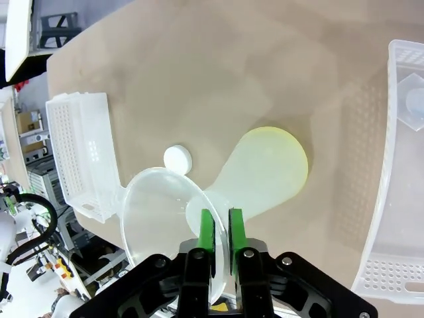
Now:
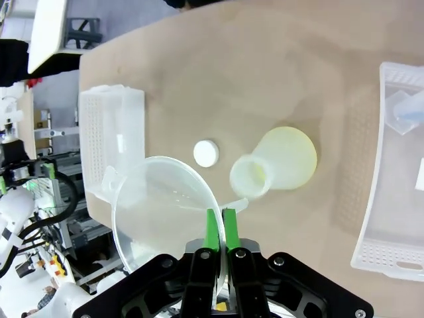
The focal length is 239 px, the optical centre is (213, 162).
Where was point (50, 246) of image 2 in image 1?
[54, 249]
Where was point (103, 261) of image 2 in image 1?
[110, 255]
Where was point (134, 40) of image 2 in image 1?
[91, 36]
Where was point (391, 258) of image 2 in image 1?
[399, 278]
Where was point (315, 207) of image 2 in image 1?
[309, 220]
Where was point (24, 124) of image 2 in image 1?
[9, 133]
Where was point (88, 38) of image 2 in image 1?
[67, 33]
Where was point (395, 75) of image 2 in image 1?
[408, 55]
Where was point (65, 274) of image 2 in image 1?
[71, 276]
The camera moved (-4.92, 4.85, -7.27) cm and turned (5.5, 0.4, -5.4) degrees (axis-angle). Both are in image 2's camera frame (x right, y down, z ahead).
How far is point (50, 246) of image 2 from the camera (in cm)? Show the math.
Match in image 1: (54, 249)
Lens distortion: too large to triangulate
Depth by eye ~ 157.6 cm
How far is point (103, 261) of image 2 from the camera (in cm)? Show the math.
Match in image 1: (110, 255)
Lens distortion: too large to triangulate
Depth by eye ~ 237.8 cm
